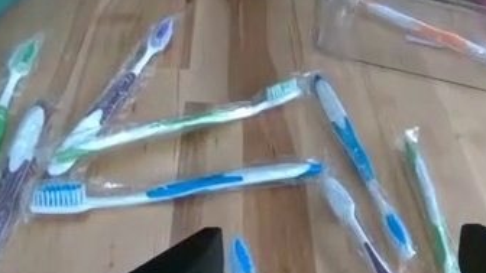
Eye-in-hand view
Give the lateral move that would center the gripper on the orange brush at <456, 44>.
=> 4.8 inches to the right.
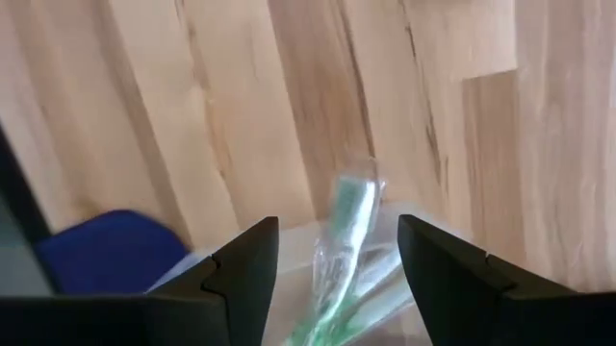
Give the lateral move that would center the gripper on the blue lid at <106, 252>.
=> 6.0 inches to the left.
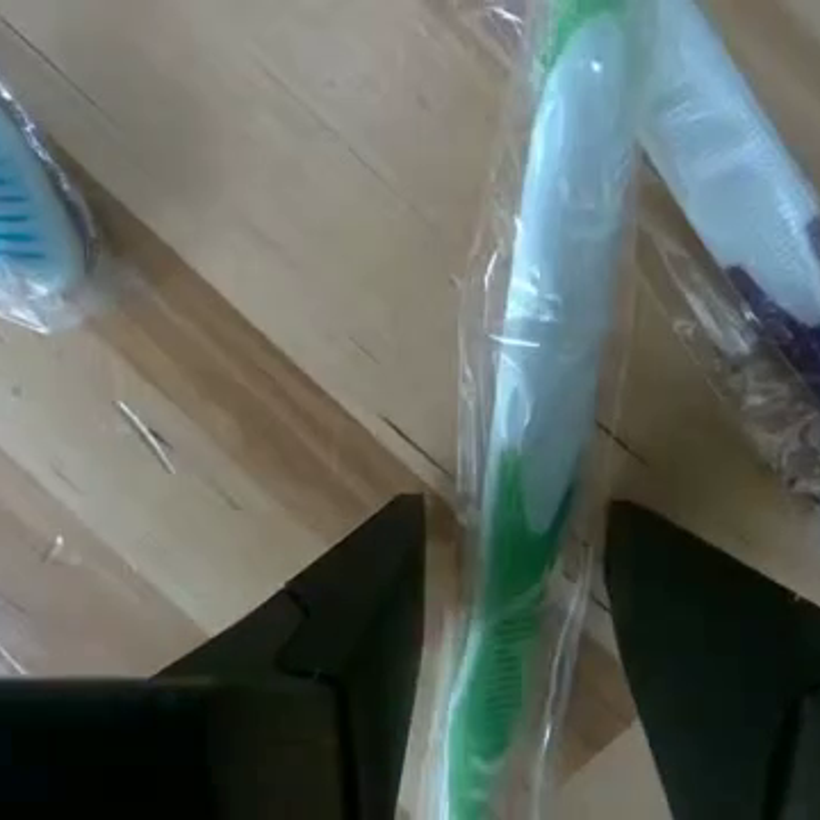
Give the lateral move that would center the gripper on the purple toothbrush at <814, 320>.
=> 1.4 inches to the right.
